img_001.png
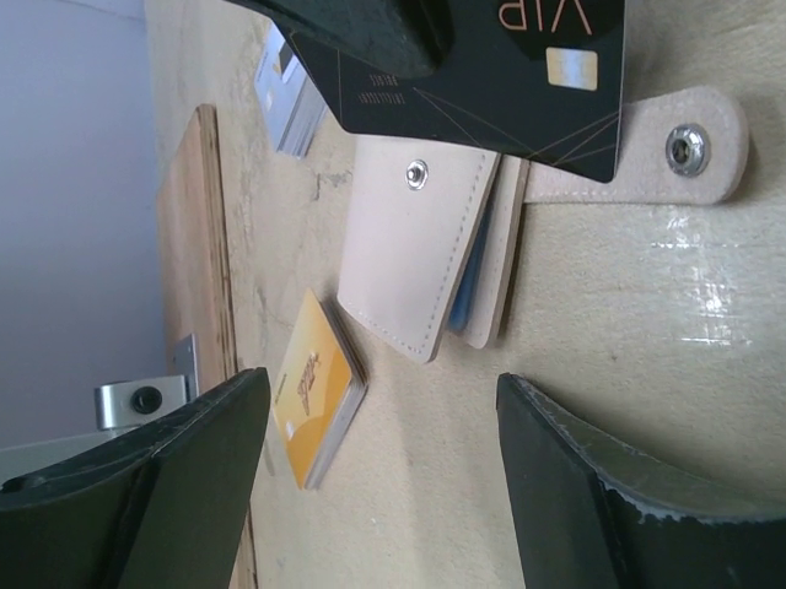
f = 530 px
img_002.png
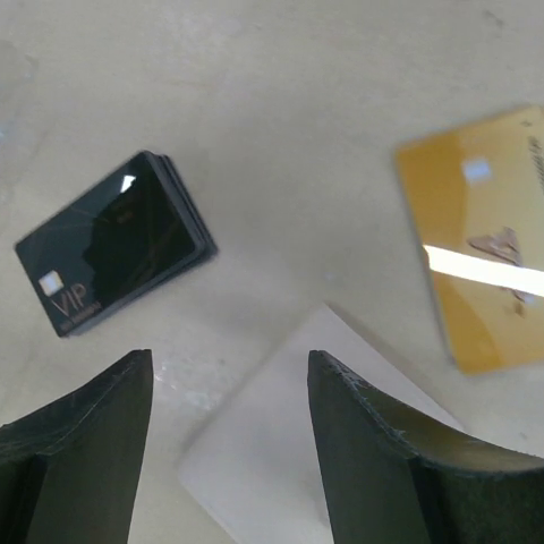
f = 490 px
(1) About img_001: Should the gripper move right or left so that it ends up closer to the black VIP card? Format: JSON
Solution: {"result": "right"}
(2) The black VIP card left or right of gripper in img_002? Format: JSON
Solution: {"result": "left"}
